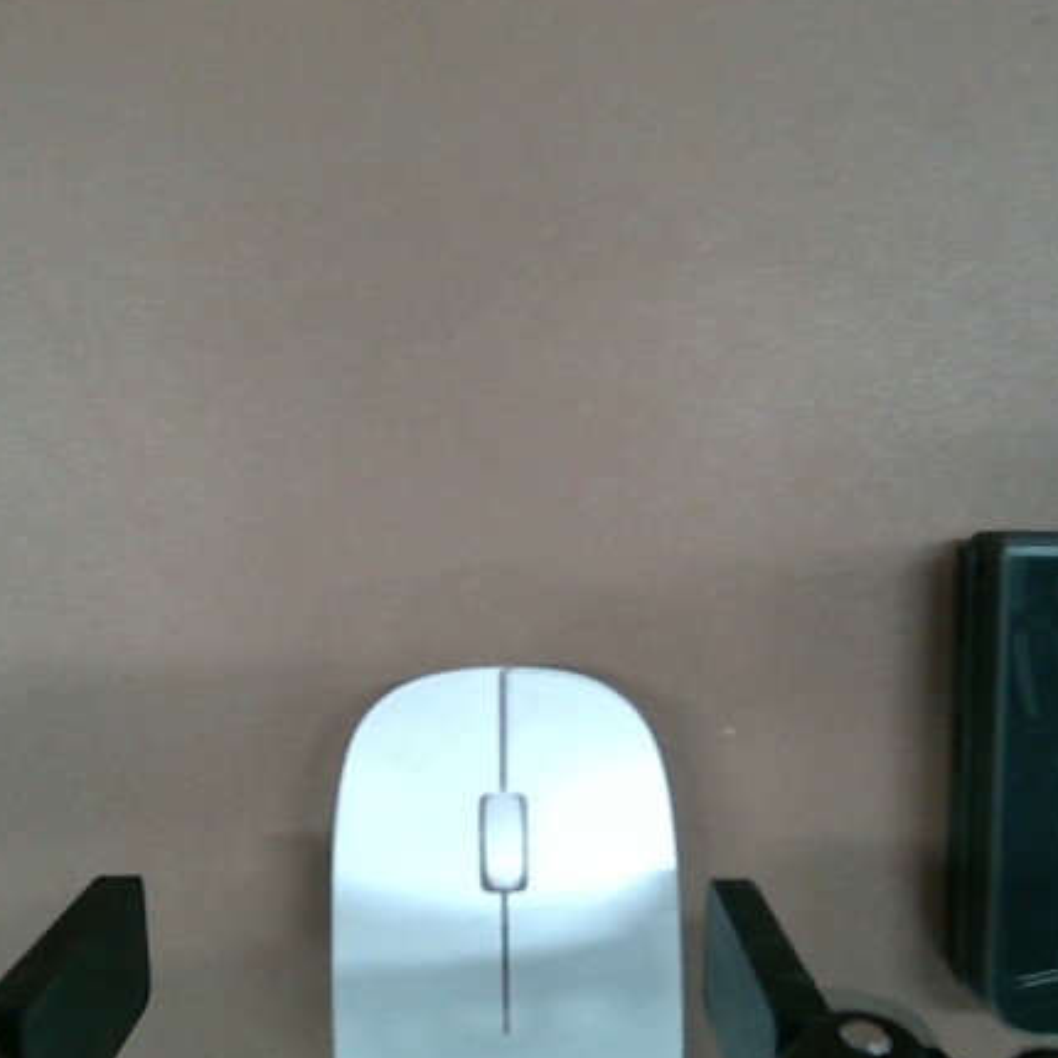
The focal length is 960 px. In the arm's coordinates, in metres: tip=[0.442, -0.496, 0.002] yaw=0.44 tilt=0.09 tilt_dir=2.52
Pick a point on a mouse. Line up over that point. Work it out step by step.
Mouse: at (505, 896)
Spot straight below the gripper: (427, 946)
Offset right in the image ~ 0.014 m
Offset up in the image ~ 0.012 m
Image right, in the arm's axes = (cos(yaw), sin(yaw)) = (cos(0.44), sin(0.44)) = (0.905, 0.426)
Image up, in the arm's axes = (-sin(yaw), cos(yaw)) = (-0.426, 0.905)
Move = offset right * image right + offset up * image up = 0.014 * (0.905, 0.426) + 0.012 * (-0.426, 0.905) = (0.008, 0.017) m
Goal = tip + move = (0.442, -0.496) + (0.008, 0.017) = (0.450, -0.479) m
Length of the move = sqrt(0.008**2 + 0.017**2) = 0.019 m
Lined up before the move (within 0.02 m)? 0.019 < 0.02, so yes
